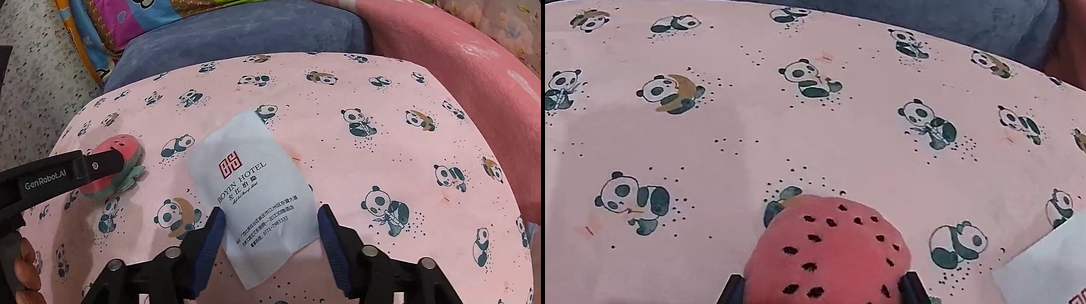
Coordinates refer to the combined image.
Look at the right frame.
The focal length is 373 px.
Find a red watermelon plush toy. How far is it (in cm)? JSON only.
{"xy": [826, 300], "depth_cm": 10.1}
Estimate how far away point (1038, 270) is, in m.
0.16
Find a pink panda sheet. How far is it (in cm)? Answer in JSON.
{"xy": [591, 155], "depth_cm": 15.5}
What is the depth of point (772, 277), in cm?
10.8
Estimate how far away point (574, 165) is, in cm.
15.1
